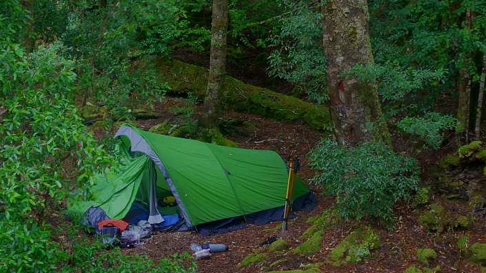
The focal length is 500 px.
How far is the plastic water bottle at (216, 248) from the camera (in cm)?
723.0
